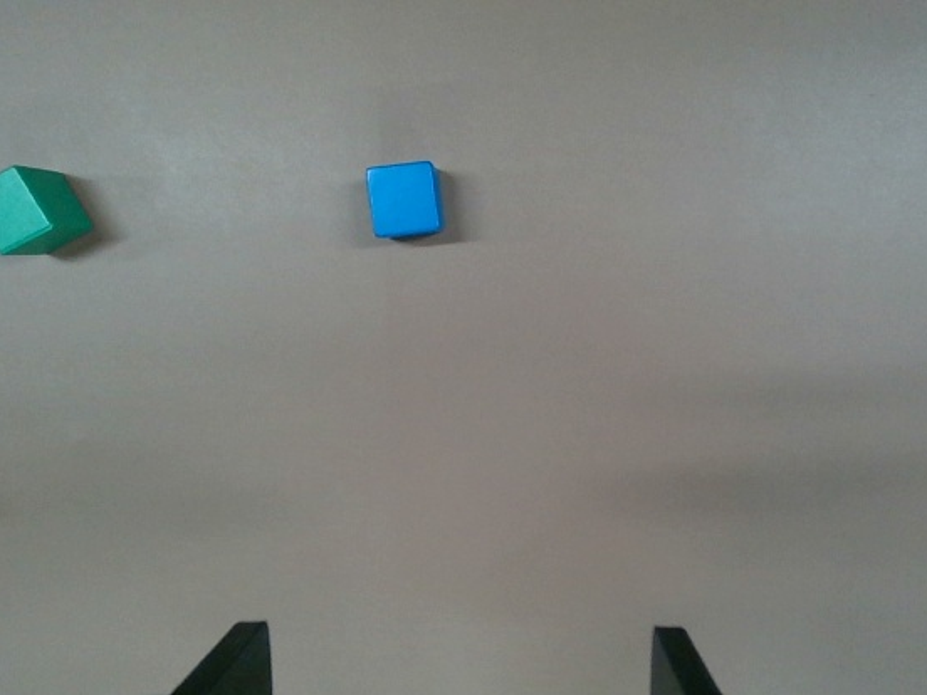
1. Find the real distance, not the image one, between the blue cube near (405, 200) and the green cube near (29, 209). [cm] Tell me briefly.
About 27.4 cm, straight-line.
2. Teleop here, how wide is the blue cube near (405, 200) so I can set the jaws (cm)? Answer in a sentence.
That'd be about 5.3 cm.
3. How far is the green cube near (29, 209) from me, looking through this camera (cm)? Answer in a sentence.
It's about 46.9 cm away.
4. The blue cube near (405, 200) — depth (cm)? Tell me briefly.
Somewhere near 47.2 cm.
